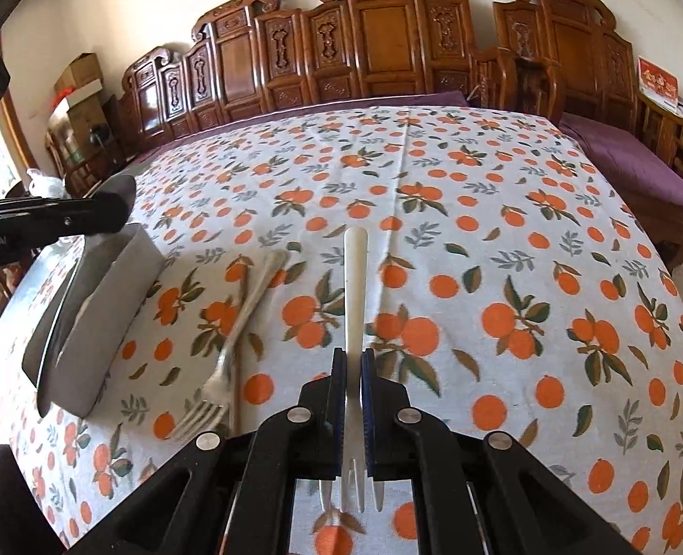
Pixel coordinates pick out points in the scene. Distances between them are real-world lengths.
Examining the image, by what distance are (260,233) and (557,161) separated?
39.2 cm

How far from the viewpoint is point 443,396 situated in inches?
5.66

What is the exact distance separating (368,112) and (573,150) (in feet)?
1.27

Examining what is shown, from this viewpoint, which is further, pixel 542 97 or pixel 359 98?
pixel 359 98

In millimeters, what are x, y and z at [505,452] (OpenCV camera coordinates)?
(42, 46, 57)

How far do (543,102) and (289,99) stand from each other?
1.02 m

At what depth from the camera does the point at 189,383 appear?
17.7 centimetres

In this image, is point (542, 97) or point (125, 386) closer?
point (125, 386)

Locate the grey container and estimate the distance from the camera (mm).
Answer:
(109, 318), 203 mm

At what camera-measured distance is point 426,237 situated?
0.23 meters

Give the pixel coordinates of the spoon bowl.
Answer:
[121, 190]

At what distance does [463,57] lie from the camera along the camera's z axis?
0.82m

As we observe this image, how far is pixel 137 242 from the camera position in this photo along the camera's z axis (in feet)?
0.78

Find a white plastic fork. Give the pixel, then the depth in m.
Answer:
(355, 289), 0.134 m

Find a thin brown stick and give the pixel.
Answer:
(238, 389)

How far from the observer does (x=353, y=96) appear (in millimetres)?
1050

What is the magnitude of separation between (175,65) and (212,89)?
1.157 feet

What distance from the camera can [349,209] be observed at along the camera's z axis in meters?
0.28

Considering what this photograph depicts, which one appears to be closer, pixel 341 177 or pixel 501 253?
pixel 501 253

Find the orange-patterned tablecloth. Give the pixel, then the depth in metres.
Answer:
[497, 261], 0.200 metres

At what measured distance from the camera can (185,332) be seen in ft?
0.69

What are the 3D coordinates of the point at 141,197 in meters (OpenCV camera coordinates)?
(-0.403, -0.162, 0.470)
